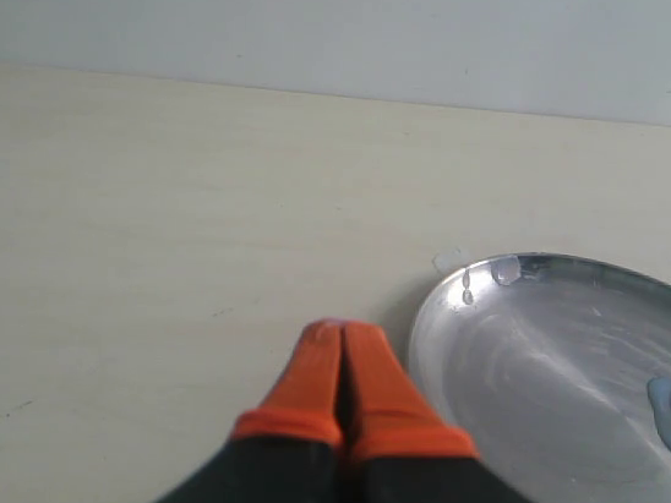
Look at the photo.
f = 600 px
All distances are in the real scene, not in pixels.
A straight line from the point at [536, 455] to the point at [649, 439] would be 0.07 meters long.
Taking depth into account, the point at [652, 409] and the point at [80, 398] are 0.31 meters apart.
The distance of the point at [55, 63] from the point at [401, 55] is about 0.36 meters.
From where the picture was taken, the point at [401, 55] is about 0.64 meters away.
